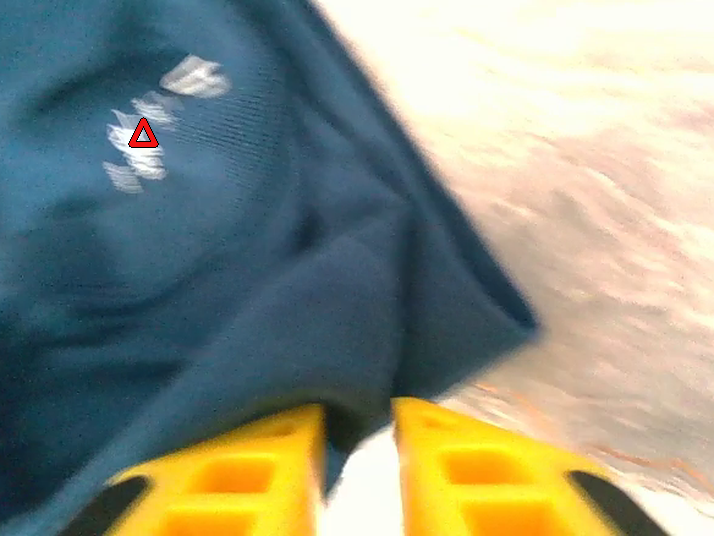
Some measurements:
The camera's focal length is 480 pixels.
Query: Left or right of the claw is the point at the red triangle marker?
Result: Left!
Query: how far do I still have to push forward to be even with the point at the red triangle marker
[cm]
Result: 4.5 cm ahead.
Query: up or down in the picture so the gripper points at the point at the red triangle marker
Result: The gripper should go up.
